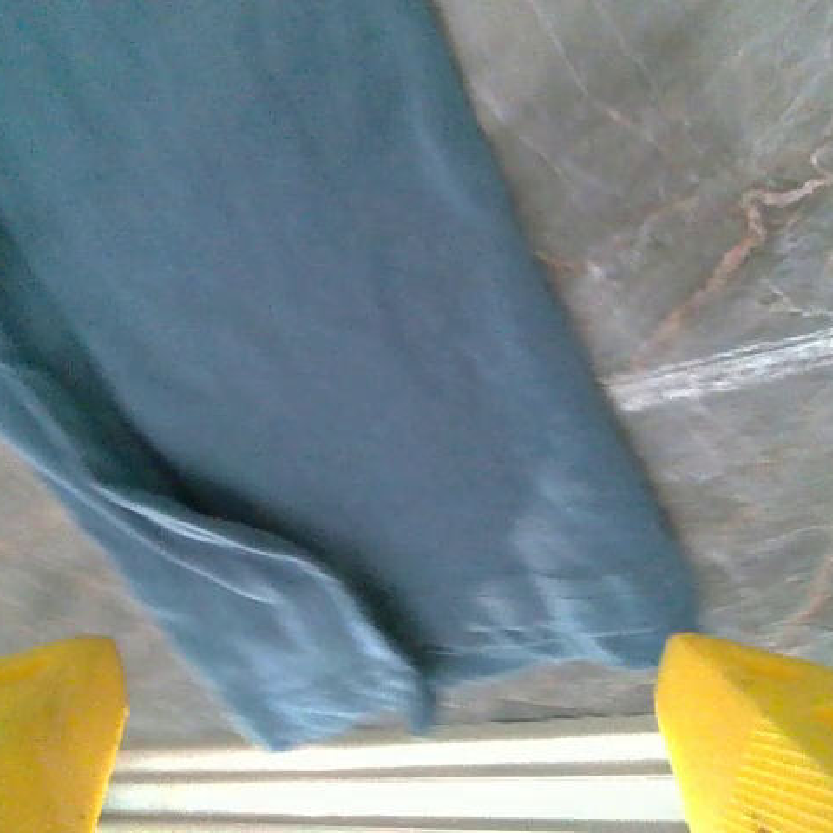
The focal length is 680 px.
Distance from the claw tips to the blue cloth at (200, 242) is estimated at 13 cm.
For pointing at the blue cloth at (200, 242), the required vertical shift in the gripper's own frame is up.
